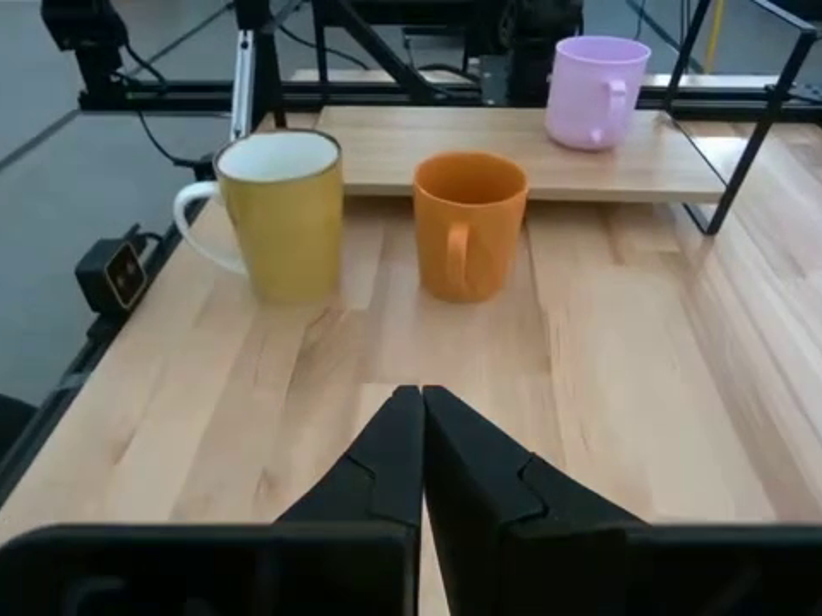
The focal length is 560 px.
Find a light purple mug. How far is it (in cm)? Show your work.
Location: (596, 77)
Endpoints: (588, 150), (605, 36)
Apparent size = √((605 − 588)² + (150 − 36)²) = 115 px
Physical size ≈ 11.3 cm
Distance from the camera = focal length × physical size / apparent size = 560 × 11.3 / 115 = 55.0 cm
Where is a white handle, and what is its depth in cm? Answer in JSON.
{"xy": [204, 189], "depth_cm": 41.0}
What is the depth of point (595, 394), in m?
0.383
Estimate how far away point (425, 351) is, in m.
0.419
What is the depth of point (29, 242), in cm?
200.2
